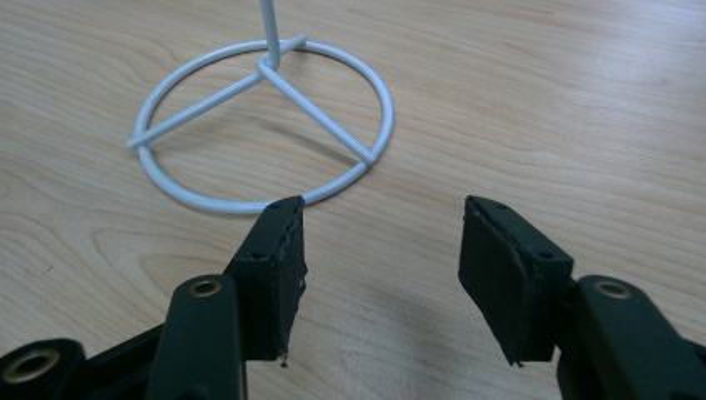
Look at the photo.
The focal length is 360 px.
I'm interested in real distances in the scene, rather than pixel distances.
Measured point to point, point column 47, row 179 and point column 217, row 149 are 80 mm apart.
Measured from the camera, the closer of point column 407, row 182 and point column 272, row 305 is point column 272, row 305.
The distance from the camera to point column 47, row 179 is 171 mm.
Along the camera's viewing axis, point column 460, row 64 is 226 mm out.
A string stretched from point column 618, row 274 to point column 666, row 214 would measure 44 mm.
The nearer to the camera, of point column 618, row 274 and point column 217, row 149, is point column 618, row 274.
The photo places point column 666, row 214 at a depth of 158 mm.
